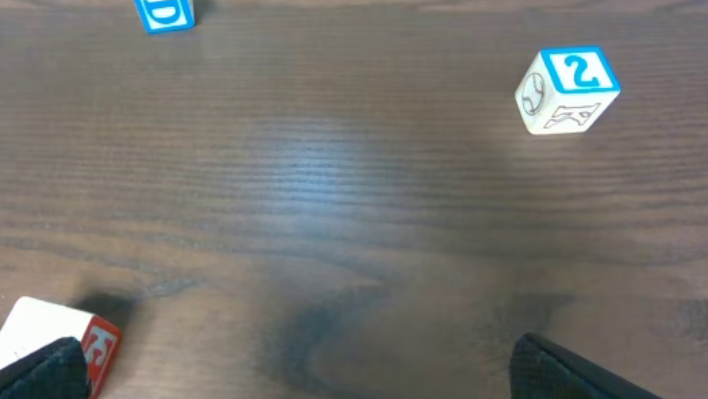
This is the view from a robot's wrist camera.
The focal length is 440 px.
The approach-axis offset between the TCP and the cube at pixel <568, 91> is 13 cm.
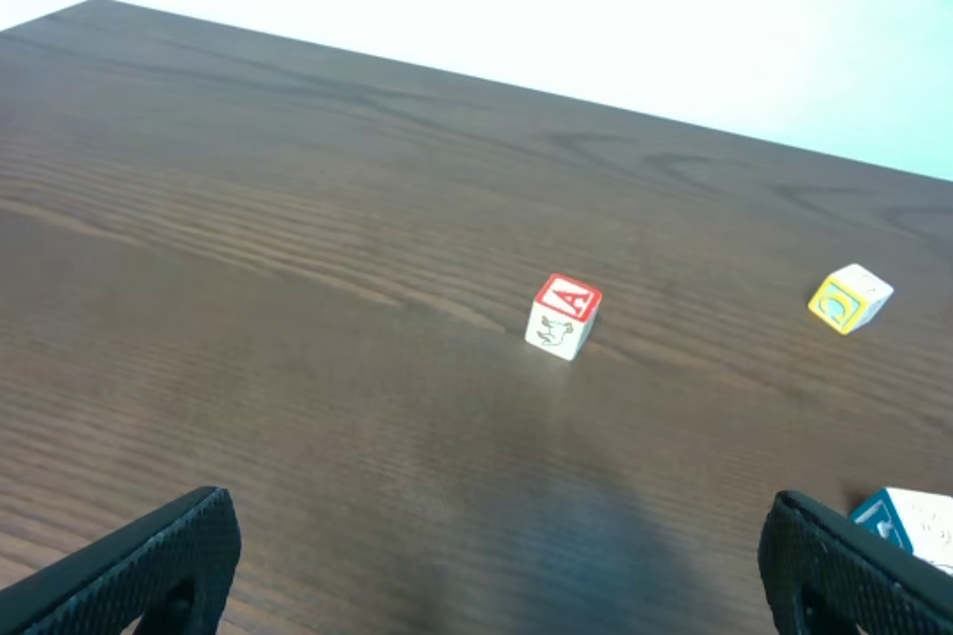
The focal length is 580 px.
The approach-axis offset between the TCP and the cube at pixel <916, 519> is 11 cm.
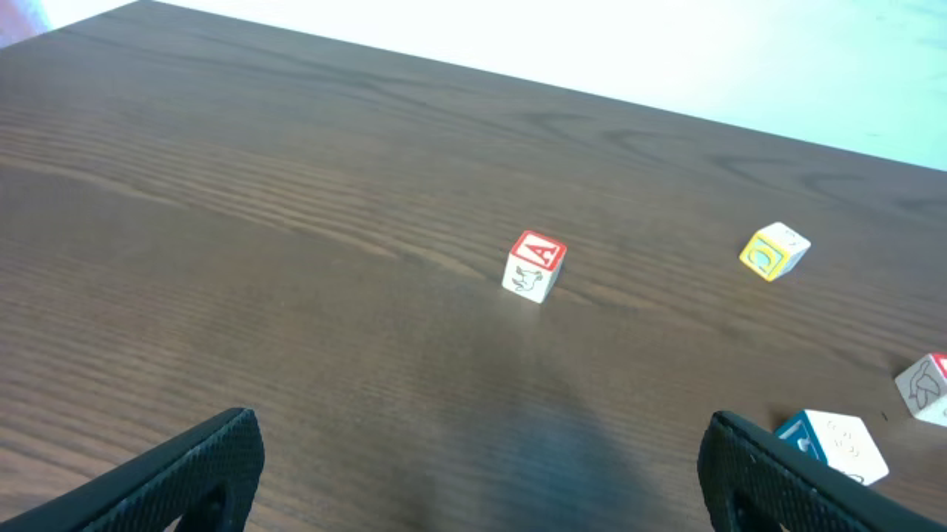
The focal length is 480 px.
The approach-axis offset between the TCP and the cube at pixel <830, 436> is 11 cm.
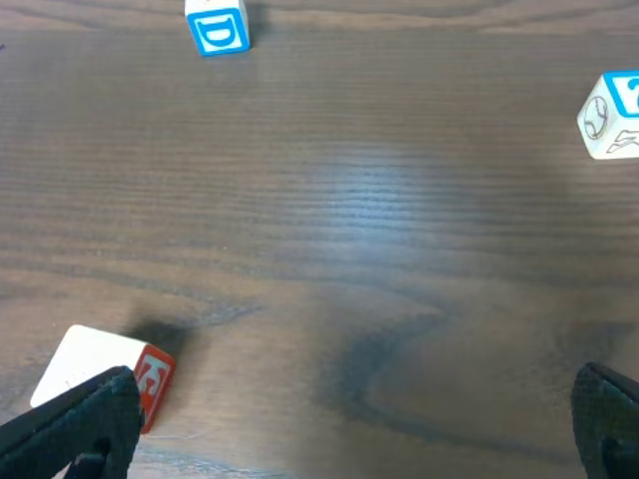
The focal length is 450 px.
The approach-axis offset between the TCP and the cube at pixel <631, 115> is 13 cm.
